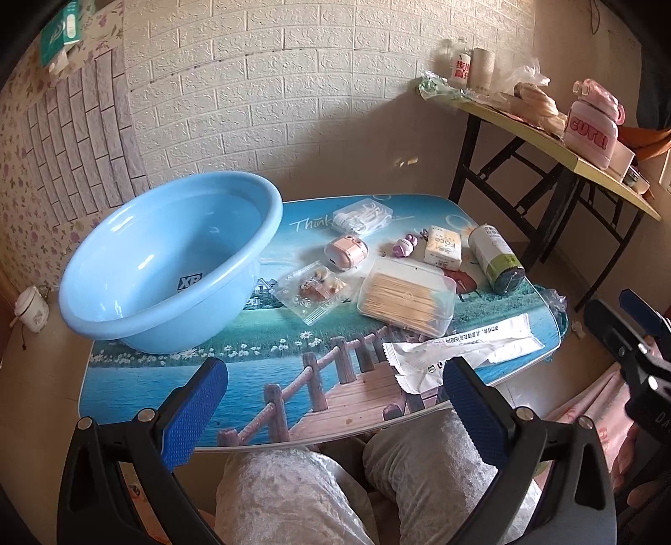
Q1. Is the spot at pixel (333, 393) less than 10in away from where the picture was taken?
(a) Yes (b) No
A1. a

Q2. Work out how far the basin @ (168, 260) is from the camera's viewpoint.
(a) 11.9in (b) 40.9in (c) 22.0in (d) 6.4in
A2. a

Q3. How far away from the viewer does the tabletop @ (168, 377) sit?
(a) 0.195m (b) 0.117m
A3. a

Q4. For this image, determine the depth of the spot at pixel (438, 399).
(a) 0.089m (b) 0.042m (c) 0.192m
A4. c

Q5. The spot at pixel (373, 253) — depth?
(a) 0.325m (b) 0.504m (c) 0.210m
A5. a

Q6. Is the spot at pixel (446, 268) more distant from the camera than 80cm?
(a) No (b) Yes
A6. a

